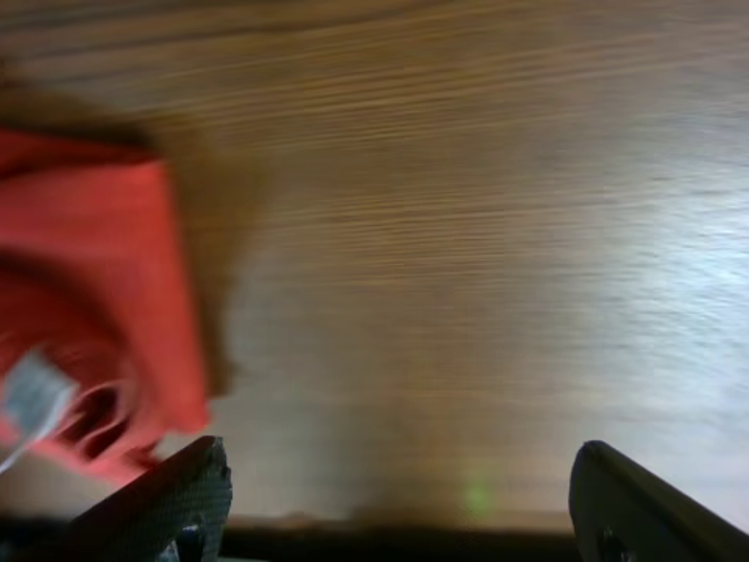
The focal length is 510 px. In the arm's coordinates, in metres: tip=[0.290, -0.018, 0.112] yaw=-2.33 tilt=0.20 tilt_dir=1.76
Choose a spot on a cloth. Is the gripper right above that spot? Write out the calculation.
Cloth: at (46, 259)
Spot straight below the gripper: (438, 194)
Gap right in the image ~ -0.158 m
Gap up in the image ~ -0.026 m
Image right, in the arm's axes = (cos(yaw), sin(yaw)) = (cos(-2.33), sin(-2.33)) = (-0.688, -0.725)
Image up, in the arm's axes = (-sin(yaw), cos(yaw)) = (0.725, -0.688)
Move = gap right * image right + gap up * image up = -0.158 * (-0.688, -0.725) + (-0.026) * (0.725, -0.688) = (0.090, 0.132) m
New position = tip + move = (0.290, -0.018) + (0.090, 0.132) = (0.380, 0.114) m
Length of the move = sqrt(0.090**2 + 0.132**2) = 0.160 m
Lined up (within 0.02 m)? 0.160 >= 0.02, so no
